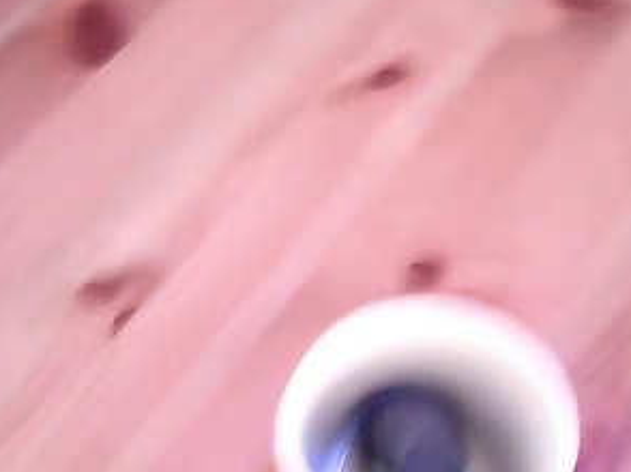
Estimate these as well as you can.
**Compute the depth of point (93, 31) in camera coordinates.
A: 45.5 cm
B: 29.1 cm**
A

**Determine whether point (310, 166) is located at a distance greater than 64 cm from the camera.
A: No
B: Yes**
A

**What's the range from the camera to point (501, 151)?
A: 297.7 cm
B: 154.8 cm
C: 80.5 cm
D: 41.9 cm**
D

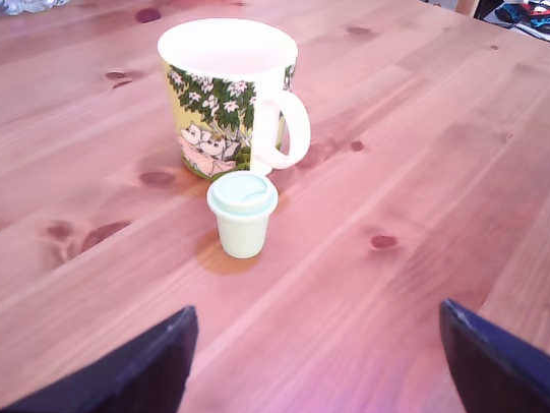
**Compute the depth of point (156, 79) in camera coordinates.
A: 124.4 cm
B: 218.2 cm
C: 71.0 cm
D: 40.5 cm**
D

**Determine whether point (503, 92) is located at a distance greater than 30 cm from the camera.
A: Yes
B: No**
A

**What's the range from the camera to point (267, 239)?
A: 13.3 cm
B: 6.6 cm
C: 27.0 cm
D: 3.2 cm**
C

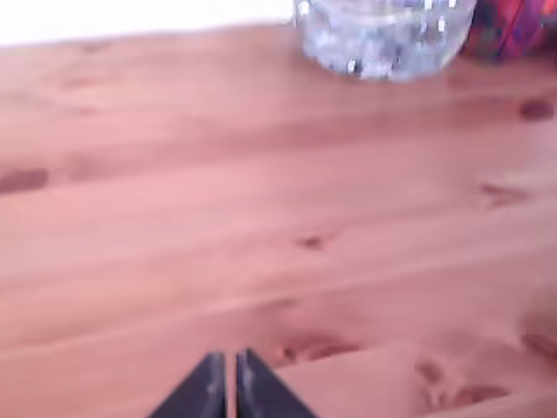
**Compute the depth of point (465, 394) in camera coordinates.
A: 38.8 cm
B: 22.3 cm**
A

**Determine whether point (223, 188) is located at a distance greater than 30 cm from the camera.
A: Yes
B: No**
A

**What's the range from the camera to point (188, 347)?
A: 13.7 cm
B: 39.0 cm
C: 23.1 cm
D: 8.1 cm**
B

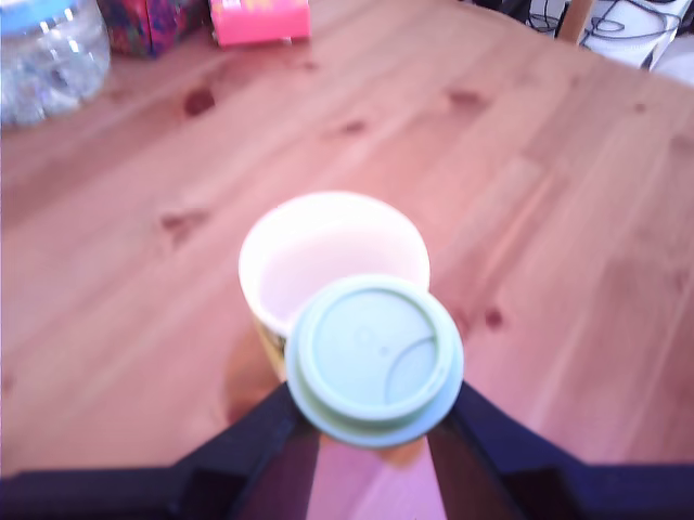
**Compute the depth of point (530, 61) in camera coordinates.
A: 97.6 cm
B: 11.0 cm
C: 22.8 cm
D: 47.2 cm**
D

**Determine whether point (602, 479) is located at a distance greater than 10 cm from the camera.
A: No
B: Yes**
A

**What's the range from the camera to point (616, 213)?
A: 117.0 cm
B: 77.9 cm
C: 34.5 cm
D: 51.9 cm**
C

